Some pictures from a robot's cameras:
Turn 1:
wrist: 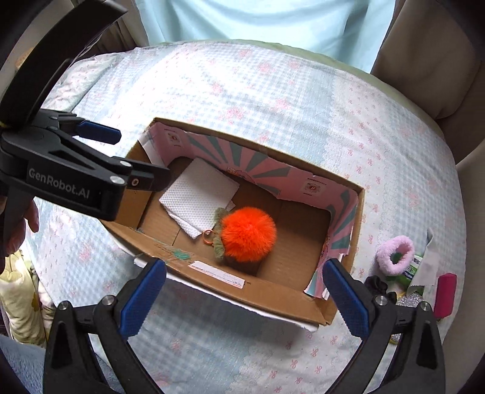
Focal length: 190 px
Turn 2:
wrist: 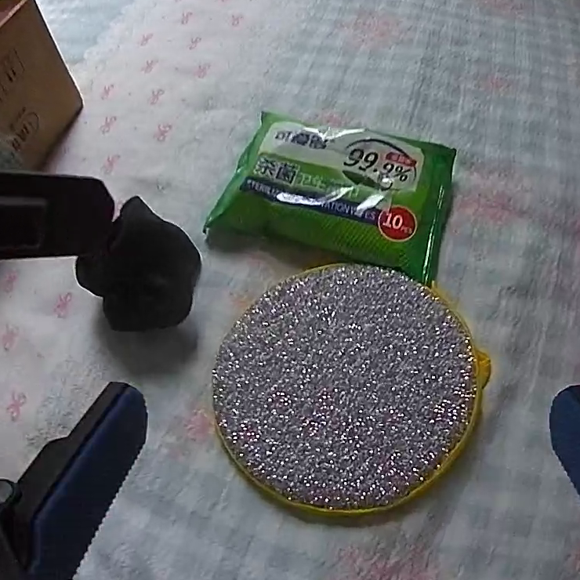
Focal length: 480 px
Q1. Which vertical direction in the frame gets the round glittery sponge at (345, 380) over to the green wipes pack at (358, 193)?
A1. Up.

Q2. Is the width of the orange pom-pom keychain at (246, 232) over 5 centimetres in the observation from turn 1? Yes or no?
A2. Yes.

